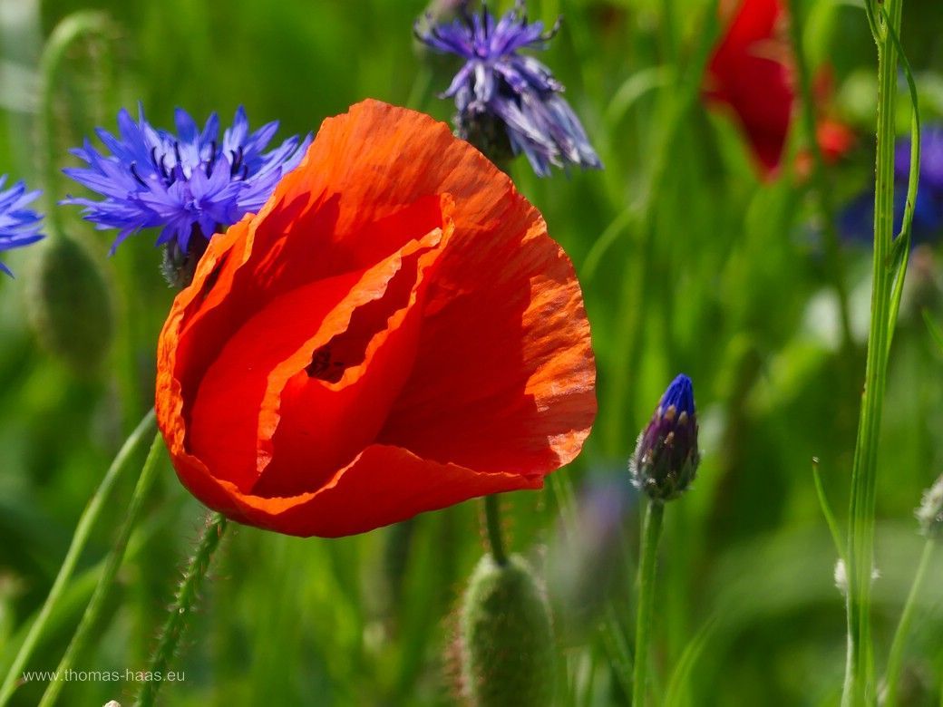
The range from the camera to the red poppy flower located at x=375, y=338 is 26.0 centimeters.
The range from the camera to the blue cornflower floret located at x=181, y=178 is 28.8 centimeters.
The range from the camera to the surface at x=520, y=143 is 33.2 centimeters.
The range from the camera to the surface at x=549, y=342 is 28.1 centimeters.
The range from the camera to the surface at x=423, y=190 is 28.2 centimeters.
The range from the camera to the surface at x=500, y=74 is 33.6 centimeters.
The surface at x=423, y=190 and the blue cornflower floret located at x=181, y=178 are 3.4 centimeters apart.
